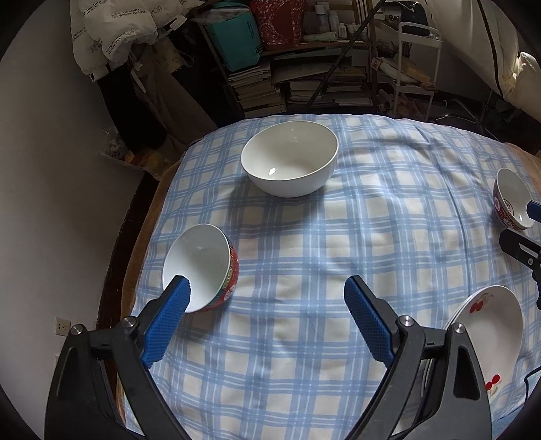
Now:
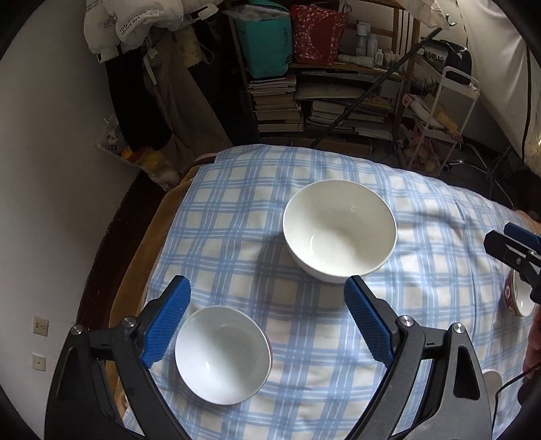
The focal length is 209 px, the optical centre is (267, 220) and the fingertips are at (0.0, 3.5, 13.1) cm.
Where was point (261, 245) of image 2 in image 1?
[234, 186]
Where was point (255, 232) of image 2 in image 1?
[228, 177]
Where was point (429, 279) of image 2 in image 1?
[393, 190]
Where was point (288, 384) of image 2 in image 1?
[259, 297]
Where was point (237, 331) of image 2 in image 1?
[211, 251]
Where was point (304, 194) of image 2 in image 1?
[260, 137]
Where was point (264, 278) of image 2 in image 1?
[236, 208]
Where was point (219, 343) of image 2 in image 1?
[197, 264]
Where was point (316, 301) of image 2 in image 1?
[280, 217]
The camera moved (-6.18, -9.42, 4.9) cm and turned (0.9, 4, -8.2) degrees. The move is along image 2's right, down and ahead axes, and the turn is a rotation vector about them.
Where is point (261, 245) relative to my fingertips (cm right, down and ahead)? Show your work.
Match in image 1: (234, 186)
Lens distortion: small
With the camera's turn undone = (234, 186) rotated by (-0.9, -4, 8.2) degrees = (224, 183)
Disparity in y = 183 - 245 = -62 px
Pixels from centre = 183 - 220 = -37 px
Depth = (focal length * move down - pixels from centre * move ahead) / disparity = (209 * (-9.42) - (-37) * 4.9) / (-62) = (-1968.78 - (-181.3)) / (-62) = -1787.48 / (-62) = 28.8 cm
Right of the camera = (x - centre x) * depth / focal length = (261 - 267) * 28.8 / 209 = -0.8 cm
Down from the camera = (y - centre y) * depth / focal length = (245 - 220) * 28.8 / 209 = 3.4 cm
From the fingertips = (right, down, depth) - fingertips = (-0.8, 3.4, 28.8) - (0.0, 3.5, 13.1) = (-0.8, -0.1, 15.7) cm
Between the fingers? no
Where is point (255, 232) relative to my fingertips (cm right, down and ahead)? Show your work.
Match in image 1: (228, 177)
Lens distortion: small
With the camera's turn undone = (228, 177) rotated by (-0.9, -4, 8.2) degrees = (219, 174)
Disparity in y = 174 - 232 = -58 px
Pixels from centre = 174 - 220 = -46 px
Depth = (focal length * move down - pixels from centre * move ahead) / disparity = (209 * (-9.42) - (-46) * 4.9) / (-58) = (-1968.78 - (-225.4)) / (-58) = -1743.38 / (-58) = 30.1 cm
Right of the camera = (x - centre x) * depth / focal length = (255 - 267) * 30.1 / 209 = -1.7 cm
Down from the camera = (y - centre y) * depth / focal length = (232 - 220) * 30.1 / 209 = 1.7 cm
From the fingertips = (right, down, depth) - fingertips = (-1.7, 1.7, 30.1) - (0.0, 3.5, 13.1) = (-1.7, -1.8, 17.0) cm
Between the fingers? no
